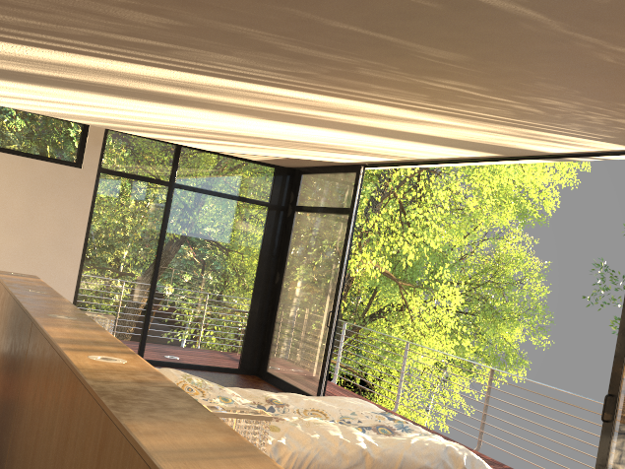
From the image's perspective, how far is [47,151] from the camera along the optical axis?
9465 millimetres

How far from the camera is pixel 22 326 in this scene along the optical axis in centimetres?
470

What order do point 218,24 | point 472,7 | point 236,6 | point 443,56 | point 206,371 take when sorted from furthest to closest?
1. point 206,371
2. point 443,56
3. point 218,24
4. point 236,6
5. point 472,7

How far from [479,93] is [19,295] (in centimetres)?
338

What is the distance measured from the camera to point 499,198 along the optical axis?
18.9 m

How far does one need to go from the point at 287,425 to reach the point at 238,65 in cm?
231

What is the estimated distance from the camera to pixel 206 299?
10170 mm

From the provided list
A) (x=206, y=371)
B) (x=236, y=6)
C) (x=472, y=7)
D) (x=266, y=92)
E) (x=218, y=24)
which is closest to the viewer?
(x=472, y=7)

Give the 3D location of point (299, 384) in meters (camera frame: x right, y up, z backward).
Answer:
(-0.13, -1.58, -9.21)

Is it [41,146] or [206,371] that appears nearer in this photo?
[41,146]

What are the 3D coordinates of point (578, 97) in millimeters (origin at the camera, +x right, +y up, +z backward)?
(916, 478, -2932)

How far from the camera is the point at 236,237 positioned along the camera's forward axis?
33.7 ft

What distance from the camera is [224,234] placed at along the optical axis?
33.5 ft

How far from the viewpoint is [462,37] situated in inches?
80.7

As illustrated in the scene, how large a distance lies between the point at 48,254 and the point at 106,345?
19.4ft

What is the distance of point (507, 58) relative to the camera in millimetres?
2283

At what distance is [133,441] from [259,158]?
6.47 m

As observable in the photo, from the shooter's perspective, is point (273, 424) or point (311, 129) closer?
point (273, 424)

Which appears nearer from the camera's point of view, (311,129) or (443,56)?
(443,56)

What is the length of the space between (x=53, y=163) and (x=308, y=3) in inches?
319

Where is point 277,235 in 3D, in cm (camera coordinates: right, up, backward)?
(-41, -2, -1045)

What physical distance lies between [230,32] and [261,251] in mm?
8253

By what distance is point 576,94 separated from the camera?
286cm
